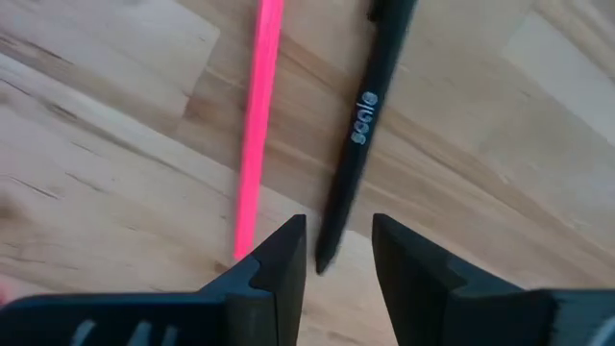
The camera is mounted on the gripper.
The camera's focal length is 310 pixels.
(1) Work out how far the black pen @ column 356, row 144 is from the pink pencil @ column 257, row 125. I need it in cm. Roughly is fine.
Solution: 4 cm
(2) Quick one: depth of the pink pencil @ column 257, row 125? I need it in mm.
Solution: 114 mm
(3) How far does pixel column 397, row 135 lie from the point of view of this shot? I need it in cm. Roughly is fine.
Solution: 12 cm
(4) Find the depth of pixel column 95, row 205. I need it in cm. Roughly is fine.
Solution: 13 cm
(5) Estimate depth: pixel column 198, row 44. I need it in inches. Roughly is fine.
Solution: 4 in
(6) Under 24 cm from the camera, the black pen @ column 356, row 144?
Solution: yes
